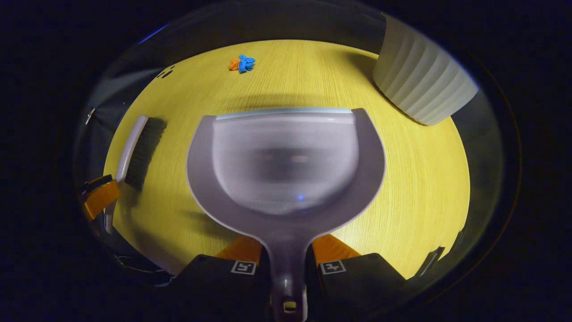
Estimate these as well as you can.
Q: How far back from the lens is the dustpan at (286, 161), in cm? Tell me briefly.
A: Maybe 14.7 cm.
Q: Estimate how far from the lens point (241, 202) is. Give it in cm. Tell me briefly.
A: Roughly 13.6 cm.
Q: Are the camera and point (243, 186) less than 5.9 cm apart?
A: No
